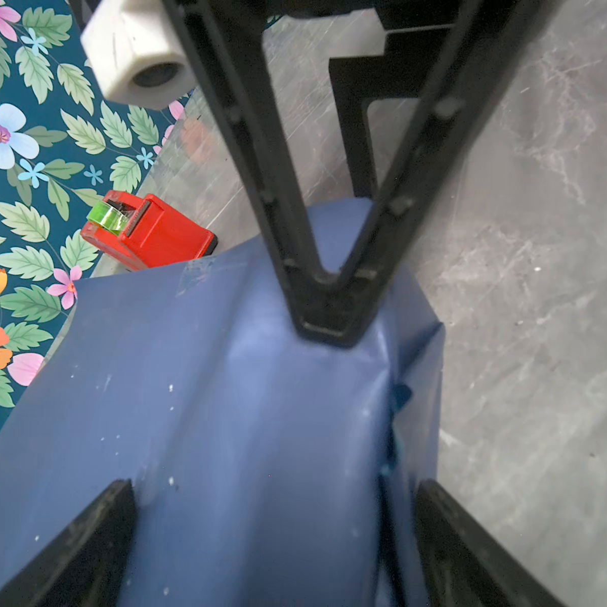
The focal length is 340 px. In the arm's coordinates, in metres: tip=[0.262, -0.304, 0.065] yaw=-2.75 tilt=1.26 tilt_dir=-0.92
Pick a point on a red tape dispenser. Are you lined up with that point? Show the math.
Red tape dispenser: at (136, 228)
Spot straight below the gripper: (275, 503)
Error right in the picture: about -0.122 m
Error up in the picture: about 0.193 m
Picture right, in the arm's axes = (cos(yaw), sin(yaw)) = (cos(-2.75), sin(-2.75)) = (-0.924, -0.382)
Picture up, in the arm's axes = (-sin(yaw), cos(yaw)) = (0.382, -0.924)
Move = error right * picture right + error up * picture up = -0.122 * (-0.924, -0.382) + 0.193 * (0.382, -0.924) = (0.186, -0.132) m
Goal = tip + move = (0.262, -0.304) + (0.186, -0.132) = (0.448, -0.436) m
Distance to move = sqrt(0.186^2 + (-0.132)^2) = 0.228 m
Lined up (within 0.02 m)? 0.228 >= 0.02, so no
